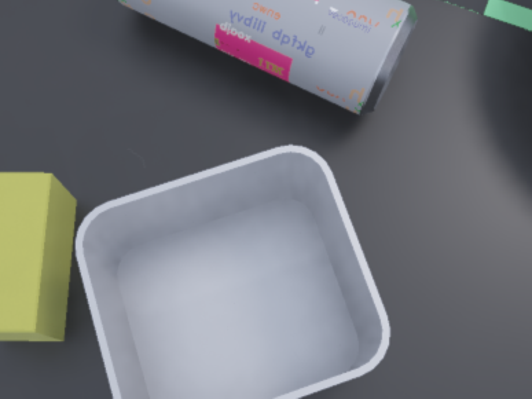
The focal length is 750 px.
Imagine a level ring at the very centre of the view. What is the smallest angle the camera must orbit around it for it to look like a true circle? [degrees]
15 deg.

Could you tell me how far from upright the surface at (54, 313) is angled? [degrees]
0 deg.

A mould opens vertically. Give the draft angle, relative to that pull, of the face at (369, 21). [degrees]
90 deg.

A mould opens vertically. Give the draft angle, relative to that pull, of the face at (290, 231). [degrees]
90 deg.

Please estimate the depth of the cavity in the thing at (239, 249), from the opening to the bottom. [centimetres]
6.6 centimeters.

